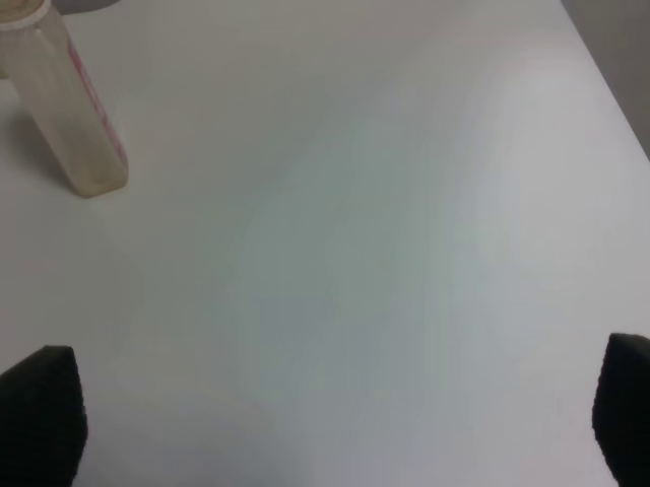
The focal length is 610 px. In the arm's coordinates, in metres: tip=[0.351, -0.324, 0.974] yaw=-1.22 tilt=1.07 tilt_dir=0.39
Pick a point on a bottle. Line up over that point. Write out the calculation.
Bottle: at (76, 122)
Going straight down, the gripper lands: below the picture
Gap right in the picture ≈ -0.165 m
Gap up in the picture ≈ 0.251 m
Picture right, in the arm's axes = (cos(yaw), sin(yaw)) = (cos(-1.22), sin(-1.22)) = (0.344, -0.939)
Picture up, in the arm's axes = (-sin(yaw), cos(yaw)) = (0.939, 0.344)
Move = gap right · picture right + gap up · picture up = -0.165 · (0.344, -0.939) + 0.251 · (0.939, 0.344) = (0.179, 0.241) m
Target = tip + move = (0.351, -0.324) + (0.179, 0.241) = (0.530, -0.083) m
Length of the move = √(0.179² + 0.241²) = 0.300 m
Lined up already (within 0.02 m)? 0.300 ≥ 0.02, so no
